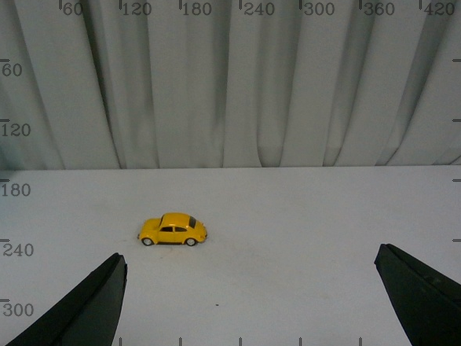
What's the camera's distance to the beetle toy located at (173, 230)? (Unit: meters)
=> In this image, the depth of the beetle toy located at (173, 230) is roughly 0.458 m.
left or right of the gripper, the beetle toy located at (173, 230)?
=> The lateral correction needed for the beetle toy located at (173, 230) is to the left.
